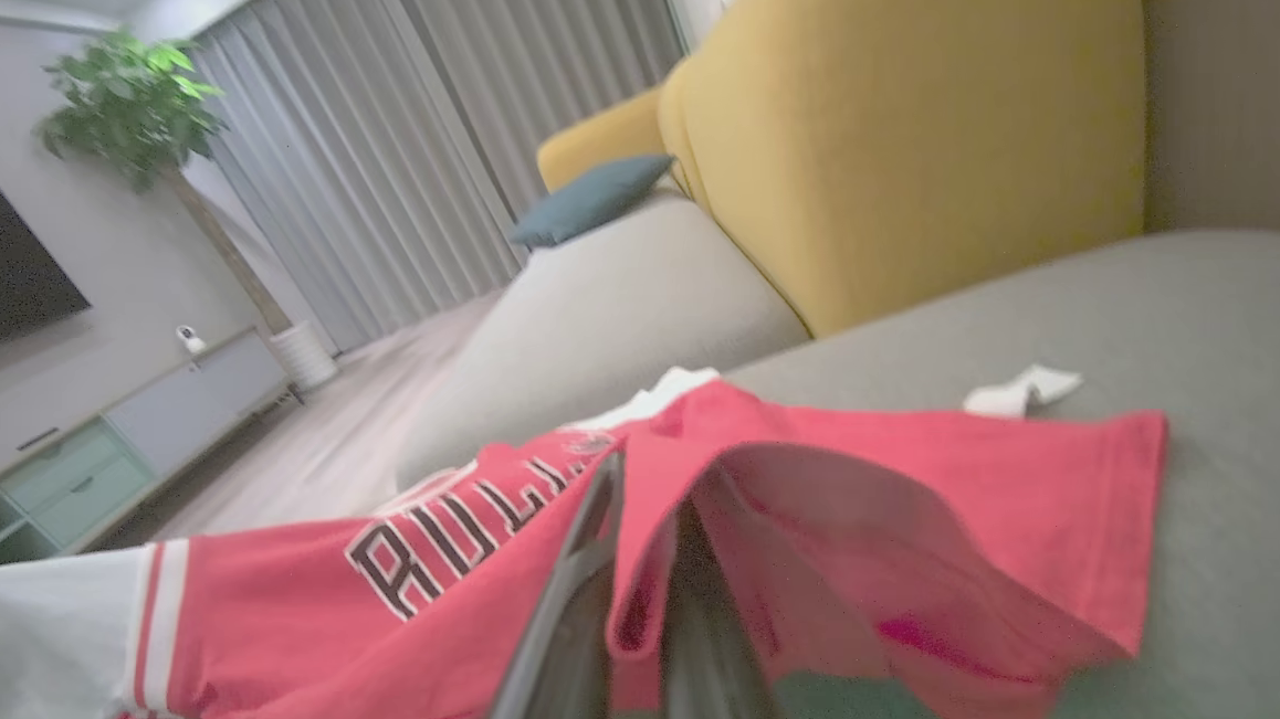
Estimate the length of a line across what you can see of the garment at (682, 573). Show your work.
True size ~ 38.9 cm
Opposite edges: (140, 600), (1150, 550)
Size in pixels = sqrt((1150 - 140)**2 + (600 - 550)**2) = 1011 px
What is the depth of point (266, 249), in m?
3.652
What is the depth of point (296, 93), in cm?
329.7
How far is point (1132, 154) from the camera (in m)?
0.461
